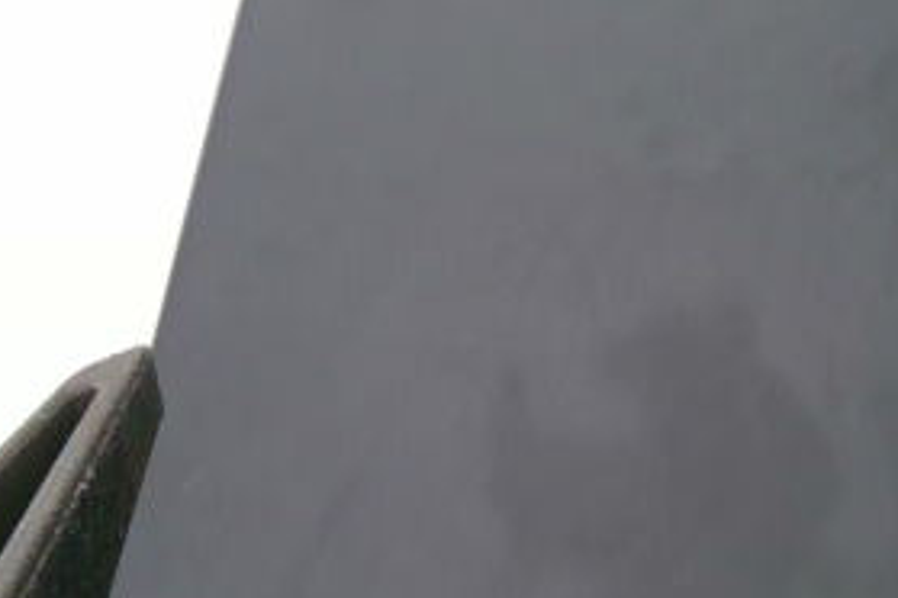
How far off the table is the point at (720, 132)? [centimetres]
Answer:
approx. 0.0 centimeters
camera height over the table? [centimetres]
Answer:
approx. 39.2 centimeters
